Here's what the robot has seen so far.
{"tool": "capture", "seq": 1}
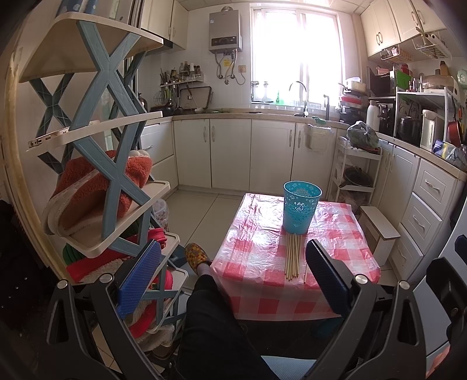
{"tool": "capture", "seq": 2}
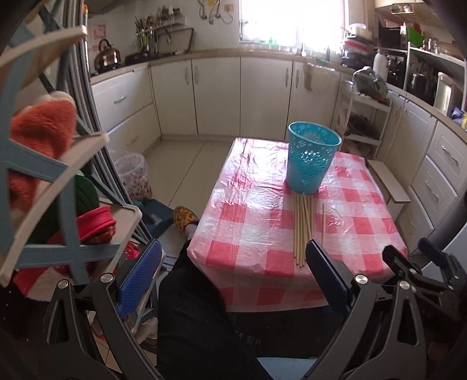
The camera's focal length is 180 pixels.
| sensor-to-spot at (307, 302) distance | 13.1 in |
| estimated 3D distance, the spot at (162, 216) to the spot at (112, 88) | 34.6 in |
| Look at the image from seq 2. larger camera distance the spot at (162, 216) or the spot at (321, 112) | the spot at (321, 112) |
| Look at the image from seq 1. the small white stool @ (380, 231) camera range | 31.1 in |
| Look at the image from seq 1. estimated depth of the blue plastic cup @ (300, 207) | 21.5 in |
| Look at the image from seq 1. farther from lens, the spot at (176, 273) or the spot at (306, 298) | the spot at (176, 273) |
